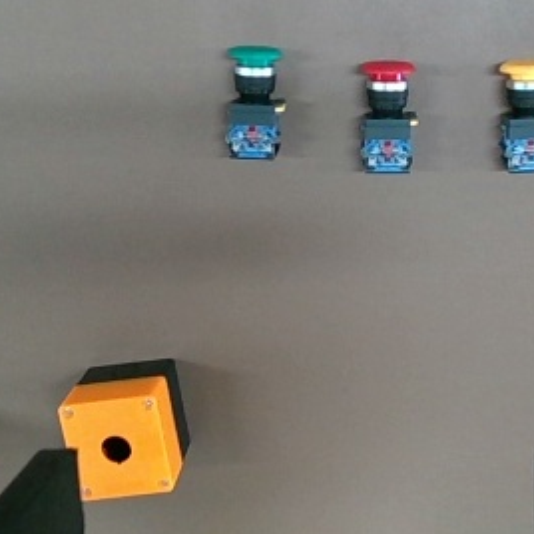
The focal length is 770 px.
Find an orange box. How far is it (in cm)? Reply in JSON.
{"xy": [122, 419], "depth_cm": 55.9}
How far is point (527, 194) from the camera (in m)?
0.59
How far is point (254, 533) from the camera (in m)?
0.65
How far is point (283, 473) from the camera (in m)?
0.64
